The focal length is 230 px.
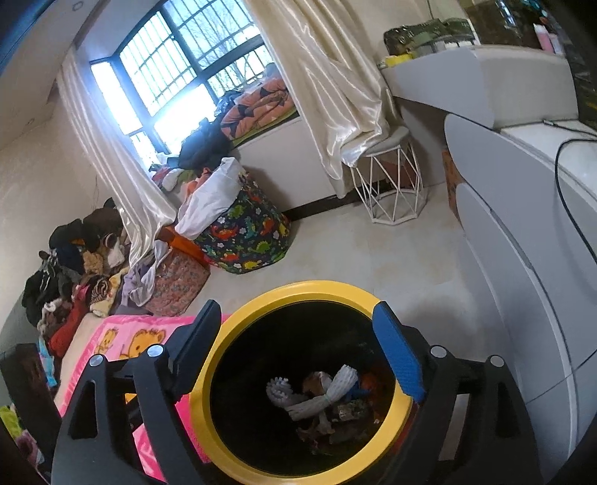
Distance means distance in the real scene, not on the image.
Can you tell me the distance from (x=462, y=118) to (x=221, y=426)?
66.0cm

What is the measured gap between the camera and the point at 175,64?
4.996ft

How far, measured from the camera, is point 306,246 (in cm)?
132.4

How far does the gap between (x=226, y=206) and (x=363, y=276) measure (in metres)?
0.73

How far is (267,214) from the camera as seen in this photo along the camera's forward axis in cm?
127.8

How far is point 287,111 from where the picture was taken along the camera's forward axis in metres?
1.12

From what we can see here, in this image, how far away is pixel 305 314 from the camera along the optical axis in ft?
1.04

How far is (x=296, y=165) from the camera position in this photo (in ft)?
4.35

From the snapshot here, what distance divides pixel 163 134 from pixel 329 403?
2786 millimetres

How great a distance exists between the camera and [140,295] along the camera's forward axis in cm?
118.9

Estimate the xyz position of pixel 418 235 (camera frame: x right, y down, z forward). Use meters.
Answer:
(0.568, -0.040, 0.968)

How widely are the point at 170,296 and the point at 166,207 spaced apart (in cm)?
70.2

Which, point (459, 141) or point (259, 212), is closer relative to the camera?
point (459, 141)

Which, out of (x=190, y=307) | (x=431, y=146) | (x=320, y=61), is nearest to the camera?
(x=320, y=61)

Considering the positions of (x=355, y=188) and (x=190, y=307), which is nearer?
(x=355, y=188)

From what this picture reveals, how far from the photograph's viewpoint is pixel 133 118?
1830mm

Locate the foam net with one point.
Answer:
(327, 391)

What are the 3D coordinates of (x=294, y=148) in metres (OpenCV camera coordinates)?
(-0.017, -0.559, 1.253)
